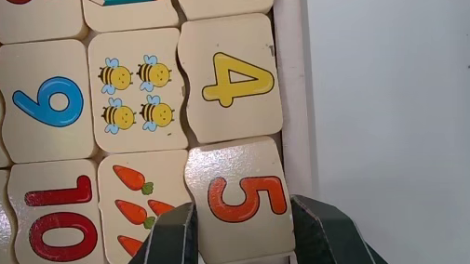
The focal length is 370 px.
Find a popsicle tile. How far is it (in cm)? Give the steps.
Position in the image: (43, 81)
Endpoints: (39, 43), (50, 160)
Apparent size = √((50 − 39)² + (160 − 43)²) = 118 px
True size ≈ 3.5 cm
Distance = focal length × true size / apparent size = 370 × 3.5 / 118 = 11.0 cm
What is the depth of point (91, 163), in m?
0.11
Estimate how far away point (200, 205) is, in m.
0.10
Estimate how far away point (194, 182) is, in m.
0.11
